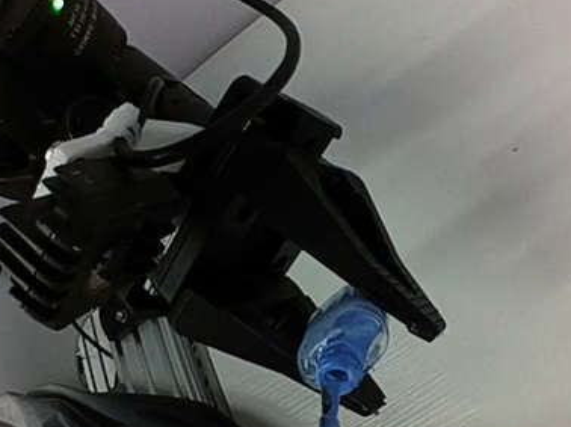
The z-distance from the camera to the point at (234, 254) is 7.6 in.
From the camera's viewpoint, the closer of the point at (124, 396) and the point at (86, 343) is the point at (124, 396).
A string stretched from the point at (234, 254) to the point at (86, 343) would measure 17.9 in.
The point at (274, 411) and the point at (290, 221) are 12.1 in apart.
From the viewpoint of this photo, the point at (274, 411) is 16.7 in away.
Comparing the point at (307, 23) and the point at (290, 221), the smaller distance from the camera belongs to the point at (290, 221).
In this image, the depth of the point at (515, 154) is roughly 15.2 in.
